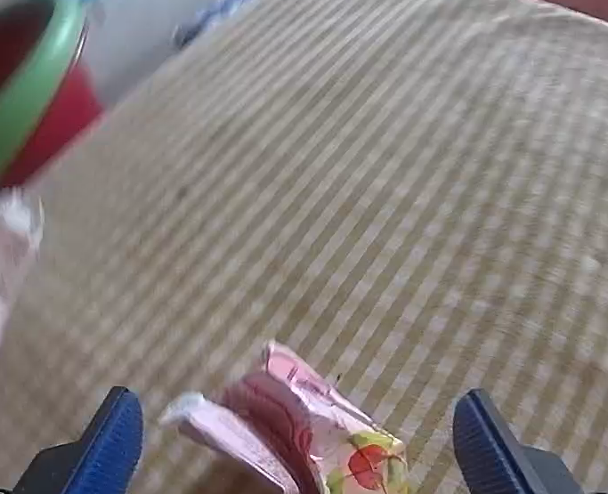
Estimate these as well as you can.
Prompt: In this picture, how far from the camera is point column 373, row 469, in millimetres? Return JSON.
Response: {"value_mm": 135}

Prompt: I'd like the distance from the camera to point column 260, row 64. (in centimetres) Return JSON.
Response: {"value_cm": 29.5}

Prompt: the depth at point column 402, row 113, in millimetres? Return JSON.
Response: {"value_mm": 251}

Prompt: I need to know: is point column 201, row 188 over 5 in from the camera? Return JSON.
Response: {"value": true}

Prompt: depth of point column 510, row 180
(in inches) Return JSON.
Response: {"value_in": 8.4}

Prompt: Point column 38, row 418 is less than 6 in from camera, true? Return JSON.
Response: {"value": false}

